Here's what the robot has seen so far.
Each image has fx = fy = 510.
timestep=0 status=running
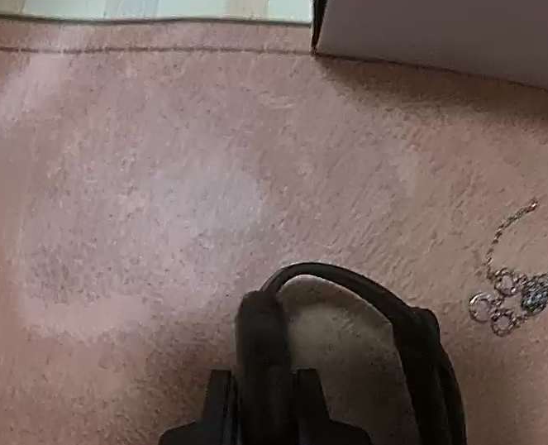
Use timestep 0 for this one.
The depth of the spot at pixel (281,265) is 4.9 inches.
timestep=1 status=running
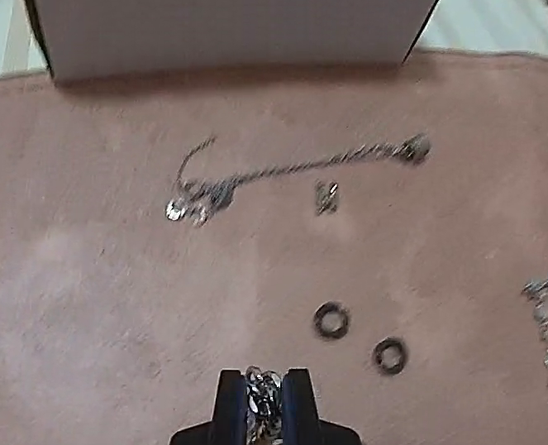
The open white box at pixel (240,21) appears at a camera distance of 8.2 inches.
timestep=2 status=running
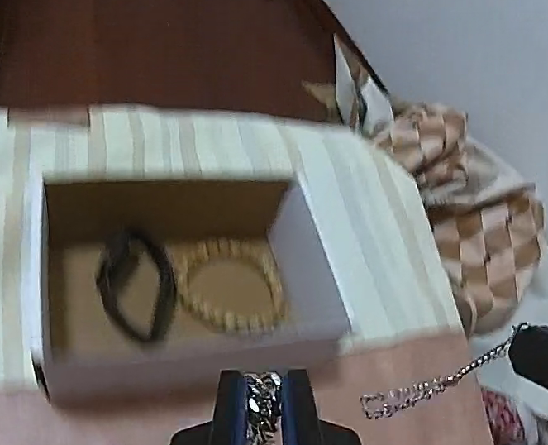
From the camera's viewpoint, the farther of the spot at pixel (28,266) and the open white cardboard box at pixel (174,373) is the spot at pixel (28,266).
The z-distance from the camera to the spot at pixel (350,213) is 17.5 inches.
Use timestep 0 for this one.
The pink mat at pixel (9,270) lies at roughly 4.7 inches from the camera.
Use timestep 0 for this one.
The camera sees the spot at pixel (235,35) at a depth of 5.4 inches.
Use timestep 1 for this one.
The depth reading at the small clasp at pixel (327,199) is 8.3 inches.
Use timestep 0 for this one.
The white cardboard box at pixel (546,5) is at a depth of 4.6 inches.
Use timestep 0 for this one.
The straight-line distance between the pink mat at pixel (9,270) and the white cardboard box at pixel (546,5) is 6.4 inches.
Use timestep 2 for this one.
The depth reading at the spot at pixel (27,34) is 46.2 inches.
